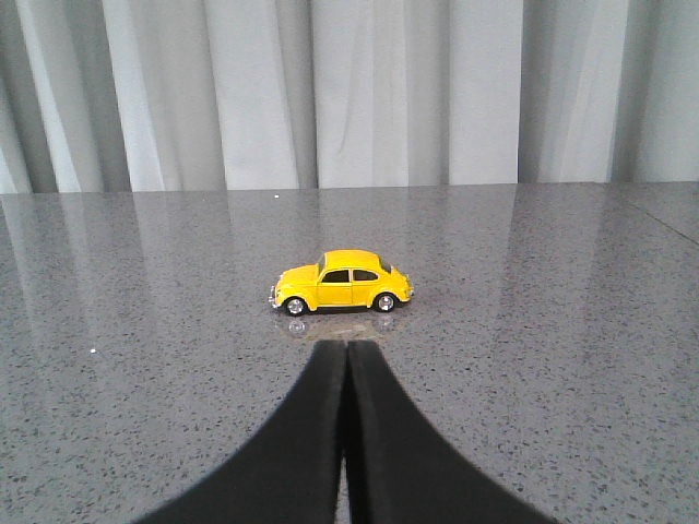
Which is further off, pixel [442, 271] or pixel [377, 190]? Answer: Pixel [377, 190]
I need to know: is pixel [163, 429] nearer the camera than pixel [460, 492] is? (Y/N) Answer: N
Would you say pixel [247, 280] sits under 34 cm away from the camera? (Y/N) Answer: N
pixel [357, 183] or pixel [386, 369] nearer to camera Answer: Pixel [386, 369]
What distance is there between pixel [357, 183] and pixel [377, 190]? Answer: About 3.4 cm
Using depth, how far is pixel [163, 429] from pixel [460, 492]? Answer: About 26.7 cm
